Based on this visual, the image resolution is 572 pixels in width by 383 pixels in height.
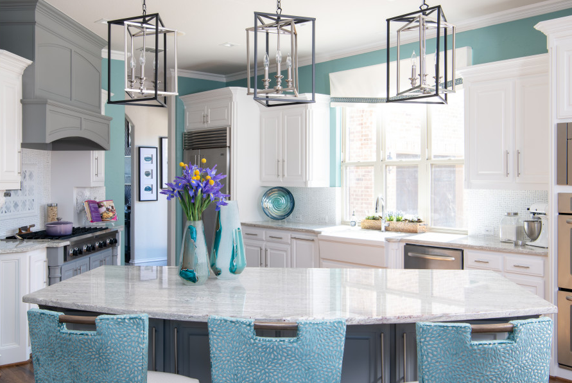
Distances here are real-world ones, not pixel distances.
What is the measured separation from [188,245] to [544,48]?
11.1 ft

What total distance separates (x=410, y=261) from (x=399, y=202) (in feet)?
3.28

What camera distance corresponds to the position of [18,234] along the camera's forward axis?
14.3ft

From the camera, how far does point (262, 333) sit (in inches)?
81.9

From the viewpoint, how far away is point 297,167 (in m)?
5.52

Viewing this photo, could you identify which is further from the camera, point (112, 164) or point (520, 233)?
point (112, 164)

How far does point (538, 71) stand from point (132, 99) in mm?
3020

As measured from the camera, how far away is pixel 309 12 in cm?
426

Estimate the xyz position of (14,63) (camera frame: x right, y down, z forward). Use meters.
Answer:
(-2.05, -0.97, 3.70)

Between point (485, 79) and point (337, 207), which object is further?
point (337, 207)

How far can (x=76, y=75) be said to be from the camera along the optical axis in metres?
4.51

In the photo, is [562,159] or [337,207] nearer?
[562,159]

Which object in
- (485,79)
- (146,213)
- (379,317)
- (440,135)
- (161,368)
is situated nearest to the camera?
(379,317)

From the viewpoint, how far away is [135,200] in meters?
7.77

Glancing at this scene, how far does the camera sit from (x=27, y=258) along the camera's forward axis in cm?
379

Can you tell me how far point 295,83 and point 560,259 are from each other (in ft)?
7.96

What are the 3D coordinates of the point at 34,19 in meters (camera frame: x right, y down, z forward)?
(-1.99, -1.36, 3.89)

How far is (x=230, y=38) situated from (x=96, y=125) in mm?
1596

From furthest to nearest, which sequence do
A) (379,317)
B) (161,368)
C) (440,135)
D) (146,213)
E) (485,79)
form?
(146,213)
(440,135)
(485,79)
(161,368)
(379,317)

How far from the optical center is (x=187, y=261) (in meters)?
2.40

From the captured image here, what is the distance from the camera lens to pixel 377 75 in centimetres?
512

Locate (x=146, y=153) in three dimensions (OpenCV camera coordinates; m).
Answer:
(-2.24, -0.60, 7.89)

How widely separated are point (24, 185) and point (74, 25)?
61.4 inches
